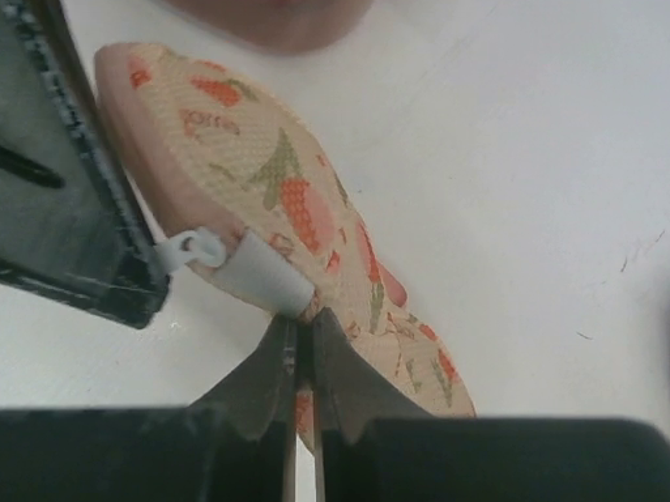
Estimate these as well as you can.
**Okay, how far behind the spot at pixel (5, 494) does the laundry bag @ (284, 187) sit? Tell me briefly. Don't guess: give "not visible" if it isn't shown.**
The laundry bag @ (284, 187) is farther by 11.1 cm.

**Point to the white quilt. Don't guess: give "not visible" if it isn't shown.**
not visible

